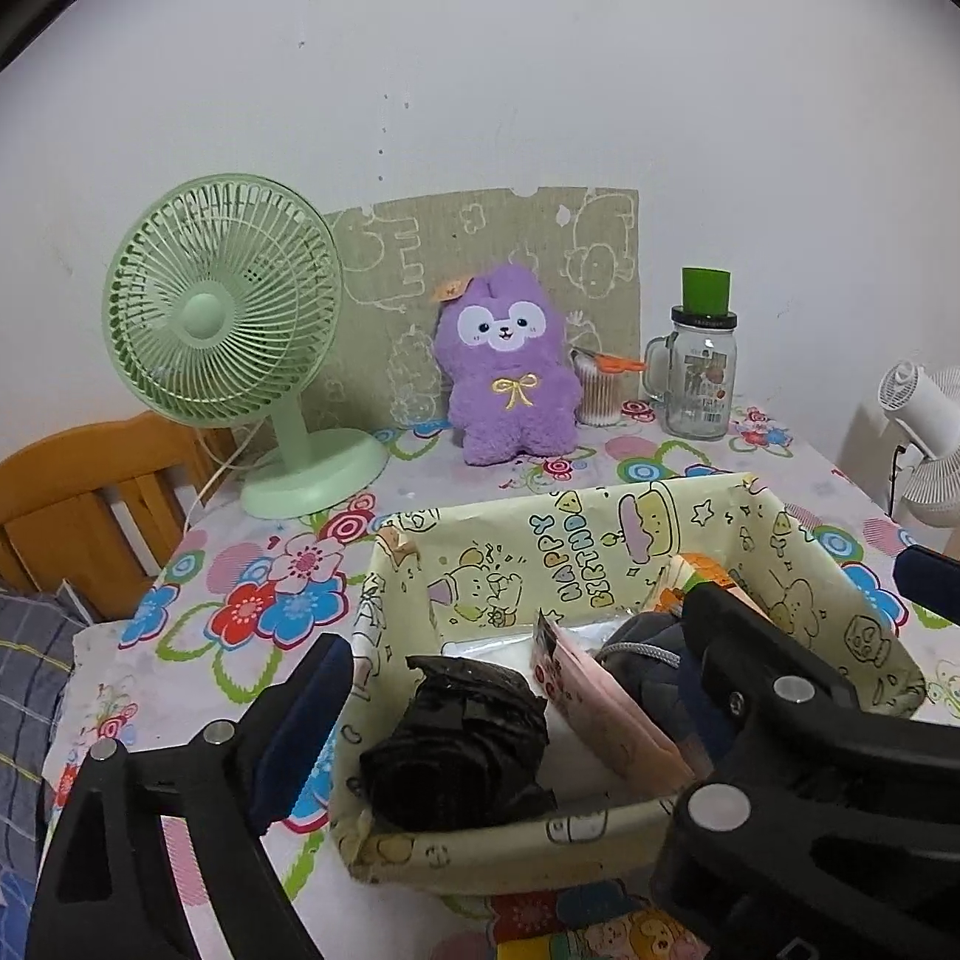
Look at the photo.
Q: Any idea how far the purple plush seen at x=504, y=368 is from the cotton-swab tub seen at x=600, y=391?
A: About 4.9 inches
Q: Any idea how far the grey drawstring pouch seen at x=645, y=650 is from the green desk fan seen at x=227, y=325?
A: About 13.4 inches
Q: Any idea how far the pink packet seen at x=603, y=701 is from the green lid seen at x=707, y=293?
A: About 16.1 inches
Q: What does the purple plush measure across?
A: About 5.1 inches
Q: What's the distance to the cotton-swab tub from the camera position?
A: About 19.3 inches
